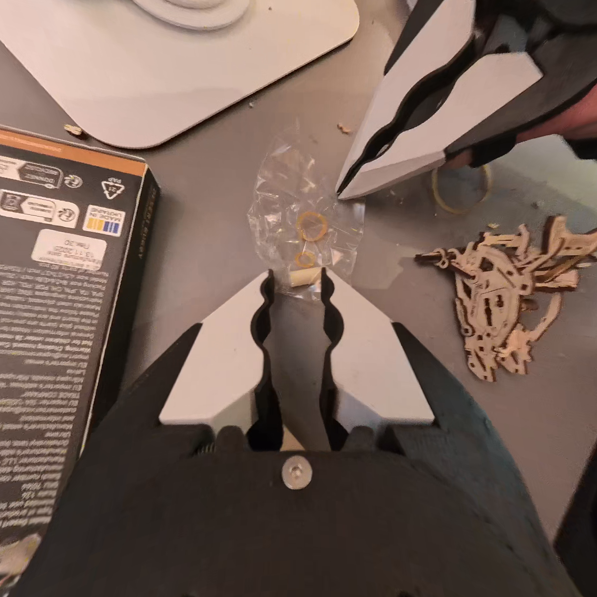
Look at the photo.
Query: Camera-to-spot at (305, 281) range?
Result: 15.9 cm
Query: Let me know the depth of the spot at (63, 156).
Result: 11.2 cm
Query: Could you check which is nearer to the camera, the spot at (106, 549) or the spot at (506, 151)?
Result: the spot at (106, 549)
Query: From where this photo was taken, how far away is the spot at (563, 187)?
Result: 24.9 cm
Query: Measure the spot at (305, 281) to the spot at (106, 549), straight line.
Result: 13.4 cm
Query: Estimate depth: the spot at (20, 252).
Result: 10.2 cm
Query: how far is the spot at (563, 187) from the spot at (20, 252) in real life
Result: 41.5 cm
